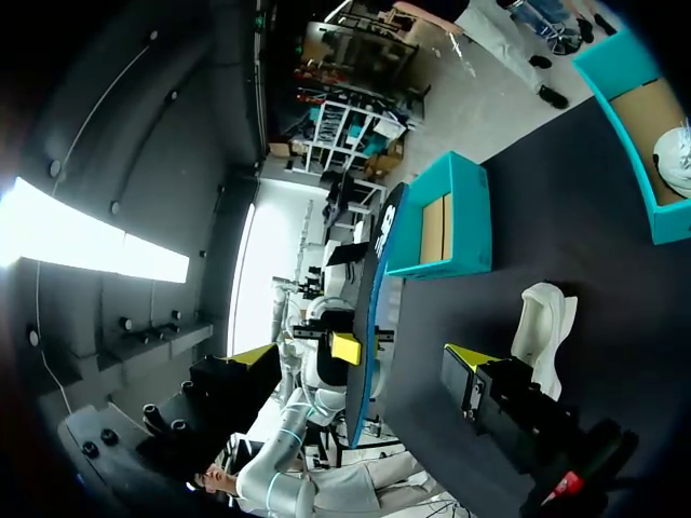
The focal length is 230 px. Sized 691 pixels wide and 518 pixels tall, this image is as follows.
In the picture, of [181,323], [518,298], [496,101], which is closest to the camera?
[518,298]

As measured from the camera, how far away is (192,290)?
12.042 ft

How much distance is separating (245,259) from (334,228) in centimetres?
204.1

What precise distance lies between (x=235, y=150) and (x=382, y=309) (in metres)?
4.639

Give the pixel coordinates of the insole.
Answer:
(544, 332)

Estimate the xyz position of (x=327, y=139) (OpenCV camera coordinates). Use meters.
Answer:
(-0.615, -2.210, 3.521)

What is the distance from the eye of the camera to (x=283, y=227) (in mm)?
4655

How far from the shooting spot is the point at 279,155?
465.3 cm

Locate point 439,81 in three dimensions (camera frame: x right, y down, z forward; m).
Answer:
(1.073, -2.562, 2.246)

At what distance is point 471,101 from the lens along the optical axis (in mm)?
1661

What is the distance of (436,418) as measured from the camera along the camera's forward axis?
1.823ft

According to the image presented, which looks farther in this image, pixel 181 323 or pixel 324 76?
pixel 181 323

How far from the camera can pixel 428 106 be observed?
2558mm

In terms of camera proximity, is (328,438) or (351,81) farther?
(351,81)

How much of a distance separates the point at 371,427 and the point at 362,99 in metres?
4.055

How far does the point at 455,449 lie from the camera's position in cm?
43.2

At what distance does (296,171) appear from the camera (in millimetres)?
4722

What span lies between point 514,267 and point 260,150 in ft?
17.803
